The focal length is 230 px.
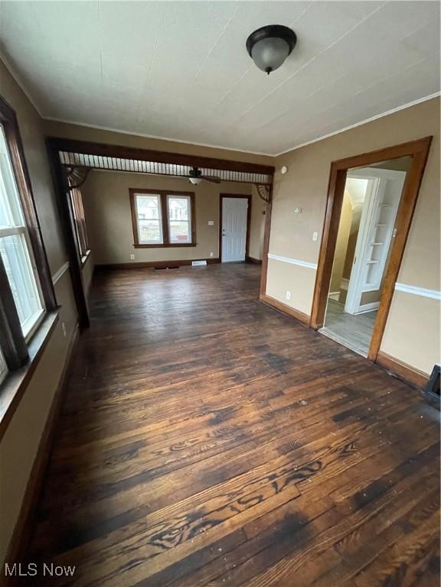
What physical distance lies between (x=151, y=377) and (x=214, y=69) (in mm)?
2470

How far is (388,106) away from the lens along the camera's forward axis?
204 centimetres

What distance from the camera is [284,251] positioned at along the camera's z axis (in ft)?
12.0

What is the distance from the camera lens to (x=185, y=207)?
6.73m

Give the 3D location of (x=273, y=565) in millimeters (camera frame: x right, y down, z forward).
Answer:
(234, 1198, 1029)

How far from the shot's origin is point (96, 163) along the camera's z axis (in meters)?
2.75

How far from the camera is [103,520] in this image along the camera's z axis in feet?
3.81

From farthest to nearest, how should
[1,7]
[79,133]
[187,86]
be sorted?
[79,133] > [187,86] > [1,7]

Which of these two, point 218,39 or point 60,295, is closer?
point 218,39

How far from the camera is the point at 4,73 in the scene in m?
1.52

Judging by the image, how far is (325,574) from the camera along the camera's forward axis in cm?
100

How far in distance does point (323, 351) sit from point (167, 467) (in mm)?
2019

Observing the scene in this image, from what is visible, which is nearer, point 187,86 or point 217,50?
point 217,50

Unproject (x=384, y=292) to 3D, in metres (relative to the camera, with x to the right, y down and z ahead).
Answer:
(1.64, -0.01, 2.34)

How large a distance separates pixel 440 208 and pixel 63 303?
3.57 meters

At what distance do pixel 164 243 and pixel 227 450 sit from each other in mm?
5978

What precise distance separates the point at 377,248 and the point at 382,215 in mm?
492

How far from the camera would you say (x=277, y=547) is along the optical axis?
3.56 ft

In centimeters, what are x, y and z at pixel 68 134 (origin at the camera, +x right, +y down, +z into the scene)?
(-168, -176, 258)

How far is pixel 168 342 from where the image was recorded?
2.86 metres

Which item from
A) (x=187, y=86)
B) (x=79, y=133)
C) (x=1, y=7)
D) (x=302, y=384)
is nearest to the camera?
(x=1, y=7)

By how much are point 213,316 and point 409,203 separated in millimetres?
2631
